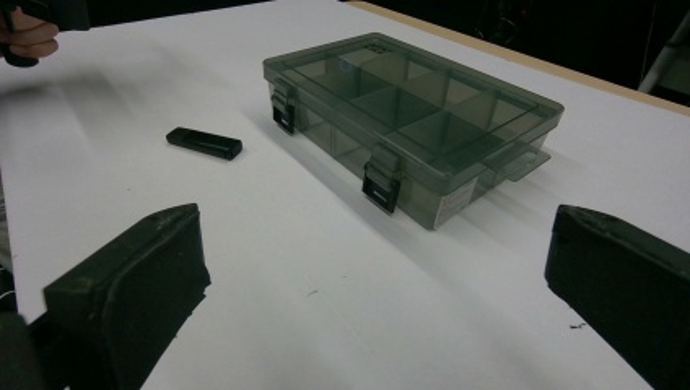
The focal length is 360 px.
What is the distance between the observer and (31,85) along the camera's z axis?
0.347 metres

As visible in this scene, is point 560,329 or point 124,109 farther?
point 124,109

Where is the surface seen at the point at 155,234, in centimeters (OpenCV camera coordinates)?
(-3.7, 0.8, 6.9)

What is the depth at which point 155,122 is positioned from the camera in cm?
30.4

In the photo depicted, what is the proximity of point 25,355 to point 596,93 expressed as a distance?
1.509 ft

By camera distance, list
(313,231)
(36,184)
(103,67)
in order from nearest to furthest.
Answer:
(313,231), (36,184), (103,67)

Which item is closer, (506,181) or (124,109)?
(506,181)

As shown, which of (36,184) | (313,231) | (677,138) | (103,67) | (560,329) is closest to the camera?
(560,329)

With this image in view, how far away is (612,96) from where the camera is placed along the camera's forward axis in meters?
0.360

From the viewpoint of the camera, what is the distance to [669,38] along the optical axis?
1.261 m

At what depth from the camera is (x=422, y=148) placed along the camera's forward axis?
0.661 ft

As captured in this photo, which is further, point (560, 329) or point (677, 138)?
point (677, 138)

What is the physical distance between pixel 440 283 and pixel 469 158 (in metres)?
0.071

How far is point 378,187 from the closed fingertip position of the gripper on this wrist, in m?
0.110

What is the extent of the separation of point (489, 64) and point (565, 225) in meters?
0.394

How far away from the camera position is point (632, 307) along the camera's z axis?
0.230ft

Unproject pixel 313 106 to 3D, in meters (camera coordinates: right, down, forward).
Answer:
(-0.022, -0.064, 0.256)

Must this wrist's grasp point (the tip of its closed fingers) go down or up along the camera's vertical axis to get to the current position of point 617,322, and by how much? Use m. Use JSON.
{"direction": "down", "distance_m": 0.020}

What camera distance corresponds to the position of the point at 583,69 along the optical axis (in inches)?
57.81

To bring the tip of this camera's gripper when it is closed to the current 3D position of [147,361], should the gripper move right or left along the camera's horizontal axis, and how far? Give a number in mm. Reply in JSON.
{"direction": "left", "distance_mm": 45}

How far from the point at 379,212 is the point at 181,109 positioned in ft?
0.701

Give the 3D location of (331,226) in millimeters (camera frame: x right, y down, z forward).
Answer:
(-8, 20, 218)

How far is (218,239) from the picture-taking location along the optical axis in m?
0.209

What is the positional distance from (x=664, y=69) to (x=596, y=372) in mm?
1662

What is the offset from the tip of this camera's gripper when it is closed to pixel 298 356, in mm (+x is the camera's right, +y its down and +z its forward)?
(-29, 67, 46)

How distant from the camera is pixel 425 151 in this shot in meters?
0.199

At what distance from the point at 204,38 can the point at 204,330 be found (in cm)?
41.8
